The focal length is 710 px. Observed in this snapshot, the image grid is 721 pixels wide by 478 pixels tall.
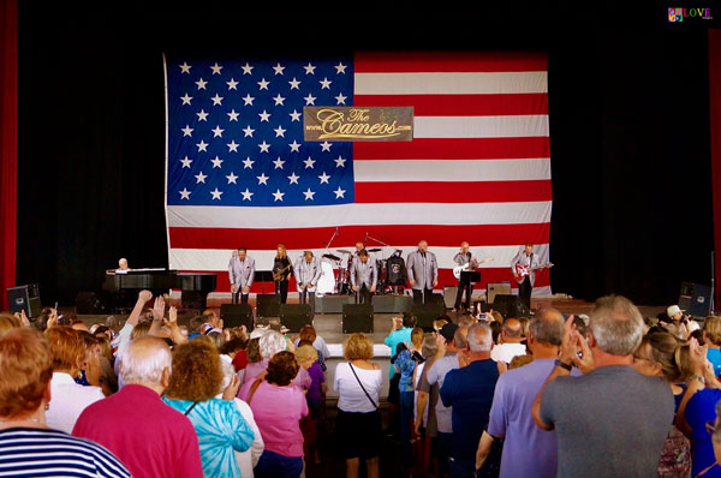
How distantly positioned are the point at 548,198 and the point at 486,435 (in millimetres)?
13524

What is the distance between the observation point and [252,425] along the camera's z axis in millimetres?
3285

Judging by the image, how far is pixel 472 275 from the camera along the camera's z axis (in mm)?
12742

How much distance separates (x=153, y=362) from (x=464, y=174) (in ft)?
46.1

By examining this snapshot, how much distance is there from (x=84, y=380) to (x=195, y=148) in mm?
12383

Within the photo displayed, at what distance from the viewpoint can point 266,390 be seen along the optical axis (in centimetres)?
394

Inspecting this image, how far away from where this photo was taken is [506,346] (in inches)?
198

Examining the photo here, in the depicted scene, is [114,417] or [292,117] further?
[292,117]

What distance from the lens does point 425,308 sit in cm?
1047

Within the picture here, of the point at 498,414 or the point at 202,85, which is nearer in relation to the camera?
the point at 498,414

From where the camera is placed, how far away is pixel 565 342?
116 inches

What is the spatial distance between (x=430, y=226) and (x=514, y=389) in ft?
42.8

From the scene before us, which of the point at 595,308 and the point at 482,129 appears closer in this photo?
the point at 595,308

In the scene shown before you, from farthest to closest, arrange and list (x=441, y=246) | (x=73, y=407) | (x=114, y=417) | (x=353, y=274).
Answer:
(x=441, y=246) → (x=353, y=274) → (x=73, y=407) → (x=114, y=417)

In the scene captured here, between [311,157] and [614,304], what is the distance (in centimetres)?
1405

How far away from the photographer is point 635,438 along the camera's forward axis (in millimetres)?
2496

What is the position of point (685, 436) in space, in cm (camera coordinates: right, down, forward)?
(146, 89, 320)

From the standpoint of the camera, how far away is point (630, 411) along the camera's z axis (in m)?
2.49

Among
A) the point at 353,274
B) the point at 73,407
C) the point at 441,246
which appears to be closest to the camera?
the point at 73,407

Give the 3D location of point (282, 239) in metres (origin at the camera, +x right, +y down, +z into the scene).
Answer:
(-1.76, 0.01, 16.22)

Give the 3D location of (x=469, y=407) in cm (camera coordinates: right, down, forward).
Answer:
(58, 90, 380)

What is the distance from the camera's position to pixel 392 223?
16.1 m

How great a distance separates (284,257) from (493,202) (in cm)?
535
